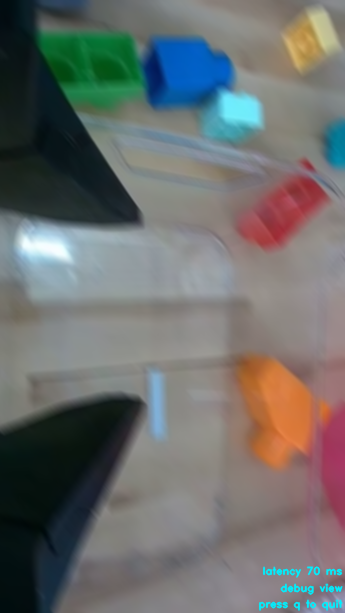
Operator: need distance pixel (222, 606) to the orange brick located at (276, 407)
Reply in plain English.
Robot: About 14.7 cm apart.
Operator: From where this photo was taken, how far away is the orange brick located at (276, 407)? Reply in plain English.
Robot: Approximately 27.3 cm.
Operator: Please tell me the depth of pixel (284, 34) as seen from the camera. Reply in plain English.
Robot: Estimated at 31.2 cm.
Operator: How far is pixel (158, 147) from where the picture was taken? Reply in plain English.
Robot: Approximately 27.1 cm.
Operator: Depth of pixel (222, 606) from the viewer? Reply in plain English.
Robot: About 29.0 cm.
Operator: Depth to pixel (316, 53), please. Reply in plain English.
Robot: Depth: 29.8 cm.
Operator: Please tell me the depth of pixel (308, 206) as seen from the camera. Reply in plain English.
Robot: 27.2 cm, roughly.
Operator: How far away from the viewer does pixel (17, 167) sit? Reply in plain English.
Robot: Somewhere near 6.4 cm.
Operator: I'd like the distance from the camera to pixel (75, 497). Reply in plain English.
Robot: Depth: 7.0 cm.
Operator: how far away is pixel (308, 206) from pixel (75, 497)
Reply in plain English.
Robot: ~25.2 cm
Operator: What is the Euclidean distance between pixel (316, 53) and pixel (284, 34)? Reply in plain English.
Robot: Looks like 3.5 cm.
